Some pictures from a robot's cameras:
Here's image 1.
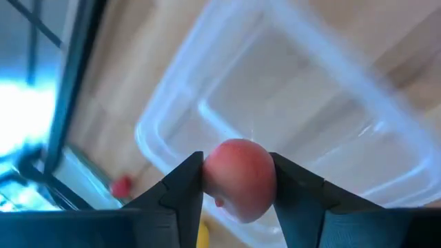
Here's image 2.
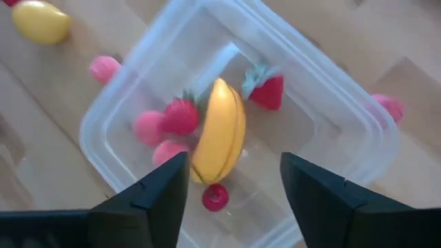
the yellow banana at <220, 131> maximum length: 9cm
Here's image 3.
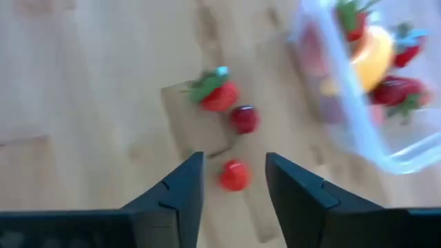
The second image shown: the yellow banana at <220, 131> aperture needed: 4cm
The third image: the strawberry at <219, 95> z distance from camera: 17cm
